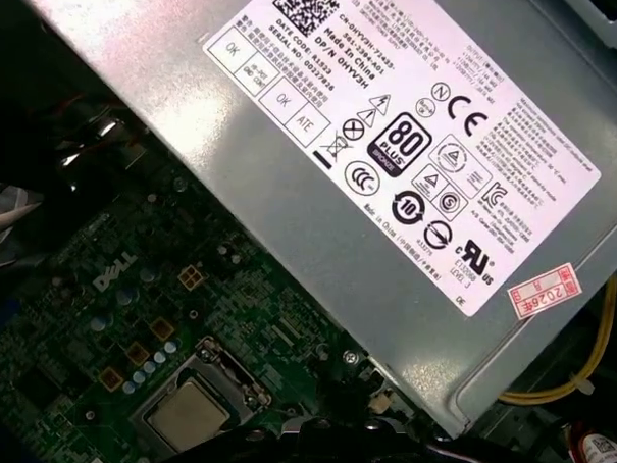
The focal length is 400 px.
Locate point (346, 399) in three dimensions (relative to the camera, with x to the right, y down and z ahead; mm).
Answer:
(20, 91, 216)

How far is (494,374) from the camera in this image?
8.2 cm

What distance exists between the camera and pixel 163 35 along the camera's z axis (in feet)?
0.269

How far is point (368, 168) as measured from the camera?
8.3cm

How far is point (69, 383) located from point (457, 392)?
8.31 inches

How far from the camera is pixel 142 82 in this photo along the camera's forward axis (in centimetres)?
8.2

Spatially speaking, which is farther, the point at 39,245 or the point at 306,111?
the point at 39,245

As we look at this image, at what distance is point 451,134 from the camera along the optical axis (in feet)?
0.275

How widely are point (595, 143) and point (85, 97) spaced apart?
150mm

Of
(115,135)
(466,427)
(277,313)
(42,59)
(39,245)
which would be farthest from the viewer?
(277,313)

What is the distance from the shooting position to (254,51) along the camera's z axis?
8.2 centimetres

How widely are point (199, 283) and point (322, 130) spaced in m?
0.154

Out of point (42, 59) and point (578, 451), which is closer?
point (42, 59)

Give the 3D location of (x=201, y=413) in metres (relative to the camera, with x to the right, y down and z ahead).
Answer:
(-0.056, 0.096, 0.211)

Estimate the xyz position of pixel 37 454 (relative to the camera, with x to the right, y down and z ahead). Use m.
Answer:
(-0.143, 0.117, 0.211)

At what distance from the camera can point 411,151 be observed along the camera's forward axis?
0.083 metres

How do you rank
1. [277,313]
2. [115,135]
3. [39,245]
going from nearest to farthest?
[39,245] < [115,135] < [277,313]

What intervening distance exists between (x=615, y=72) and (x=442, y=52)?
0.039 metres

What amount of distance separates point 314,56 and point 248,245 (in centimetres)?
15.1

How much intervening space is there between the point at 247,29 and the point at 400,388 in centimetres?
8.0

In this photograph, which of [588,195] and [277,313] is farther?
[277,313]

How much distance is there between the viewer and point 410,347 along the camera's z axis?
0.267ft

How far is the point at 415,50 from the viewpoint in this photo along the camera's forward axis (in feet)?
0.276
